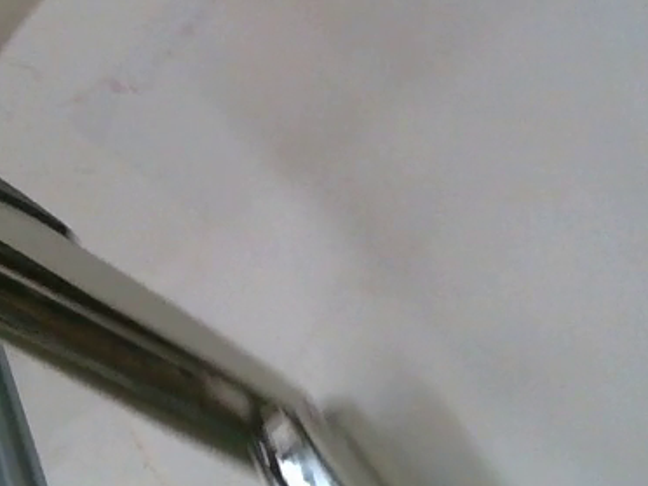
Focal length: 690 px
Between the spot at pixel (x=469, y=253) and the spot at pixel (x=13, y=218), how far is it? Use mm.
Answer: approx. 149 mm
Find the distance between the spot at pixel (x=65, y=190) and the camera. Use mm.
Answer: approx. 387 mm
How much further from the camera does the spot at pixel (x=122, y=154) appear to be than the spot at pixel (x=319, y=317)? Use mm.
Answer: approx. 116 mm
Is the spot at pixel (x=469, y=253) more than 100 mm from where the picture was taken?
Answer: yes
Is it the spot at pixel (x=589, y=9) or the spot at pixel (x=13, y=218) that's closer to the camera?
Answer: the spot at pixel (x=13, y=218)
